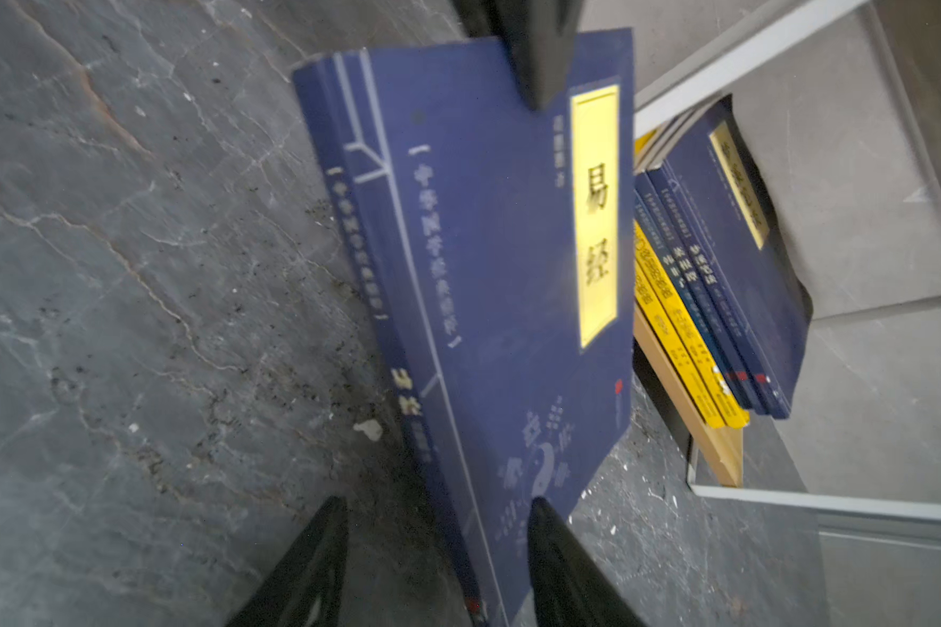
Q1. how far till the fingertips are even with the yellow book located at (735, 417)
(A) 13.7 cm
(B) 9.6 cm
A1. A

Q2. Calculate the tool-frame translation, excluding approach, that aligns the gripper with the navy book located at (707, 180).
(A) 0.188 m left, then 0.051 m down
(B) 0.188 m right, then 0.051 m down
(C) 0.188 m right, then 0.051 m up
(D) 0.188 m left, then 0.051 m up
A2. C

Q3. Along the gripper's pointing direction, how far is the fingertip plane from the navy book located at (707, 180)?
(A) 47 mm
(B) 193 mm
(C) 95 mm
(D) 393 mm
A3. B

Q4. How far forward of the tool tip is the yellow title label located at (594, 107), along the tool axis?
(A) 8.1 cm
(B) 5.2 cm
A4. A

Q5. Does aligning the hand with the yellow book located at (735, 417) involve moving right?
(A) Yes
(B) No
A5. A

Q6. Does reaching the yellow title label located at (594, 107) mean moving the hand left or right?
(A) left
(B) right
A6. B

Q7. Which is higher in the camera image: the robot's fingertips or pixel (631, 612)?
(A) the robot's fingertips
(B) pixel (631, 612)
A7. A

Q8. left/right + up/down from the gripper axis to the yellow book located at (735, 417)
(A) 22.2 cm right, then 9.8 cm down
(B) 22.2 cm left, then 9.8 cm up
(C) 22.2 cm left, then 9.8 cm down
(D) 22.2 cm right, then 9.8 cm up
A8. A

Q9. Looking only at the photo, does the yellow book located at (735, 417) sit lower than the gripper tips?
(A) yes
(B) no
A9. B

